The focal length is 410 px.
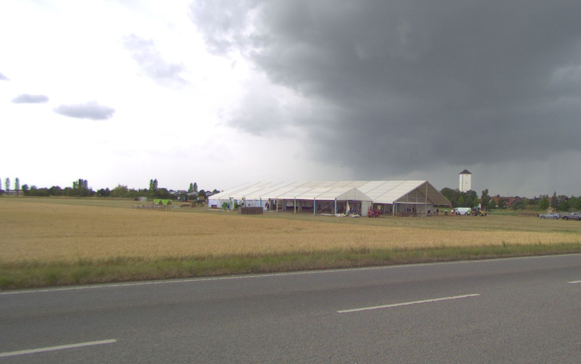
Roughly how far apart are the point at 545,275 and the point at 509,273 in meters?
0.78

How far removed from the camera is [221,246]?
13937mm

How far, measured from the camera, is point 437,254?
1251 cm

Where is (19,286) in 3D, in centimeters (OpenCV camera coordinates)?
(-489, 183, 800)

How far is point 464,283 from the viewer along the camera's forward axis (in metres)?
8.04

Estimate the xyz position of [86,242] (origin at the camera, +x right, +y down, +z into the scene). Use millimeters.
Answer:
(-6859, 1996, 14793)

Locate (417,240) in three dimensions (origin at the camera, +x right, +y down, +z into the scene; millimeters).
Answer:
(5577, 2464, 17568)

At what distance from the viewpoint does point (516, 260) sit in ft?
37.8

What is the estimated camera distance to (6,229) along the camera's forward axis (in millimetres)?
24135

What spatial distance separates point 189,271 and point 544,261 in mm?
9791

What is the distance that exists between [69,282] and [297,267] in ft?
15.7

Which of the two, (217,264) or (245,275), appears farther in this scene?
(217,264)

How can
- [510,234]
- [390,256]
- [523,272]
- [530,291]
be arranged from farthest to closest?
[510,234] > [390,256] > [523,272] > [530,291]

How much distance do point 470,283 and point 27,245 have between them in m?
13.4

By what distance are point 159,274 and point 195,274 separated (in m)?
0.73

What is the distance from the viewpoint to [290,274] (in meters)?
9.35

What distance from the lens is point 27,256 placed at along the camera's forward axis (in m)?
11.5

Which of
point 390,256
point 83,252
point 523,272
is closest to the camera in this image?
point 523,272

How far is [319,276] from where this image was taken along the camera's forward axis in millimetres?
8886

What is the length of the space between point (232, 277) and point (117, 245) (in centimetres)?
659

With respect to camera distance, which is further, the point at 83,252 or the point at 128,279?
the point at 83,252

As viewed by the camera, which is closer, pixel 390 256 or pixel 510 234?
pixel 390 256

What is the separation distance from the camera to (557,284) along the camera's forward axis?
7737mm
